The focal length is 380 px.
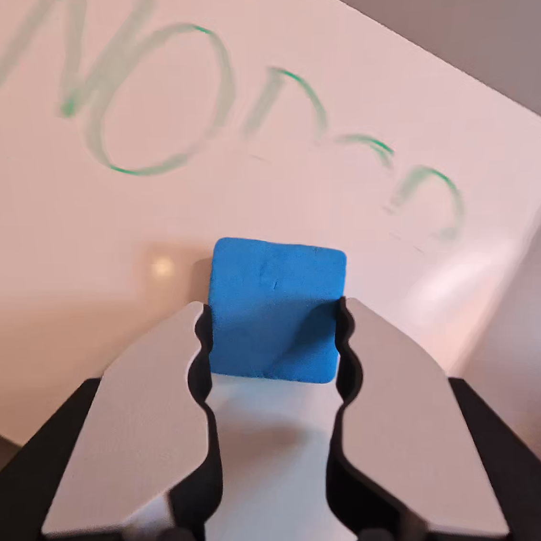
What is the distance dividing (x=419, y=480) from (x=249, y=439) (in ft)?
0.323

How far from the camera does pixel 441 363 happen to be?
6.23 inches

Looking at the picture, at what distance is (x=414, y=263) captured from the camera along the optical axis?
0.548 feet

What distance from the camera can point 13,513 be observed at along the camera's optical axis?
5.8 cm

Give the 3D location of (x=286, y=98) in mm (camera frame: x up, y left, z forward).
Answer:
(71, -7, 181)

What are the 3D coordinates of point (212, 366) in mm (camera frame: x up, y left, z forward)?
(-35, 20, 133)

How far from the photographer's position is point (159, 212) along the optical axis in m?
0.168

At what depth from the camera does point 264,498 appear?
144mm

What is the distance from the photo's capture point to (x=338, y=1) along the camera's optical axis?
0.191m

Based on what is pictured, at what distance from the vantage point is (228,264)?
13.9 centimetres

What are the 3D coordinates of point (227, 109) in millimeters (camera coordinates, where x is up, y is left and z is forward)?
(66, 18, 179)

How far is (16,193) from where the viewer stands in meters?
0.168

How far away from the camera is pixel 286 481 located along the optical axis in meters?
0.146
